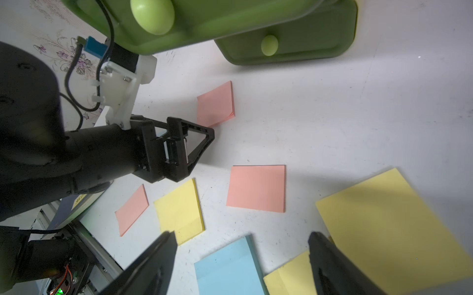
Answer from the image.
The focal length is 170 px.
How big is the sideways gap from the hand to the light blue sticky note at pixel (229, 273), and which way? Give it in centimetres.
1.1 centimetres to the left
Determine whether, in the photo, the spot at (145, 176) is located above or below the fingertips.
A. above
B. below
A
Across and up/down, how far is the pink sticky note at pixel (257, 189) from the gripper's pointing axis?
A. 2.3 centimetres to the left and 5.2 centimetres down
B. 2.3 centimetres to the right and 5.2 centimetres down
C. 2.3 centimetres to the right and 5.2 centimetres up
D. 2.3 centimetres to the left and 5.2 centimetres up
B
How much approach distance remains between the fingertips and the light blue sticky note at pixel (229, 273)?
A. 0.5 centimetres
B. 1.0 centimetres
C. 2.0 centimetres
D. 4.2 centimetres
D
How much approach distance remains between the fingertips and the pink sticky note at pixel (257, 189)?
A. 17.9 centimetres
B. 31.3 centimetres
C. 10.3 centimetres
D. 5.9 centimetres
C
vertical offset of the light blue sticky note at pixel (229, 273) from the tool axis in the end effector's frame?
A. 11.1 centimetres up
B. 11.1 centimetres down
B
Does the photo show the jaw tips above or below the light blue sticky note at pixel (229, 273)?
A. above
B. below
A
